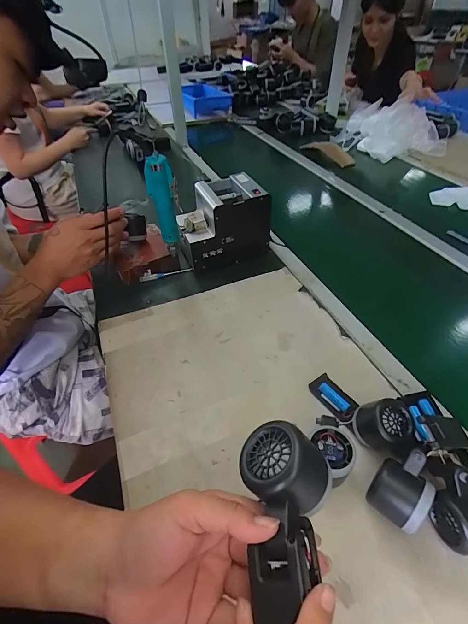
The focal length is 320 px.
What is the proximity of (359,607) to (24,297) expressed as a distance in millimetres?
592

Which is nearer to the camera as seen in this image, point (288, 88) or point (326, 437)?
point (326, 437)

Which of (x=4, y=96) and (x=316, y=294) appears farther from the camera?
(x=316, y=294)

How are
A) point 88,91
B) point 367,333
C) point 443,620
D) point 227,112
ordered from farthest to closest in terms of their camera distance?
point 88,91 → point 227,112 → point 367,333 → point 443,620

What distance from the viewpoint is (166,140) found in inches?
51.89

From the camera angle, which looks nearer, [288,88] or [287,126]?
[287,126]

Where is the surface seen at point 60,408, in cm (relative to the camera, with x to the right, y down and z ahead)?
(-36.6, 20.2, 67.7)

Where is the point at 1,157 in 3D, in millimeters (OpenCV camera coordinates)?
(-889, -590, 1229)

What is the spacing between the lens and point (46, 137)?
1.382 meters

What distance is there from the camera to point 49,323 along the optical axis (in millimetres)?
709

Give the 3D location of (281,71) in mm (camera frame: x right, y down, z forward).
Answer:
(267, -1358, 1820)

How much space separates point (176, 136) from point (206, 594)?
5.185 ft

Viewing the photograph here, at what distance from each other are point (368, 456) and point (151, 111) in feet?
5.931

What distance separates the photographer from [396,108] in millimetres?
1156

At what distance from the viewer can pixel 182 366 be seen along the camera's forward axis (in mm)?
532

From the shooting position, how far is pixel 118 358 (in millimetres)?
545

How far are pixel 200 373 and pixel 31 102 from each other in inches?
19.63

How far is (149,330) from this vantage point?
59.1 cm

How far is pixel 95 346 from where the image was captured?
0.789 m

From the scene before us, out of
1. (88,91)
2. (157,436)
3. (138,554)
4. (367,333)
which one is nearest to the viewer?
(138,554)

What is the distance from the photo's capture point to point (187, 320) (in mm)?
605

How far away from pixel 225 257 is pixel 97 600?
0.592 metres

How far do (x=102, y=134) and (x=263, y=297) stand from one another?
4.211ft
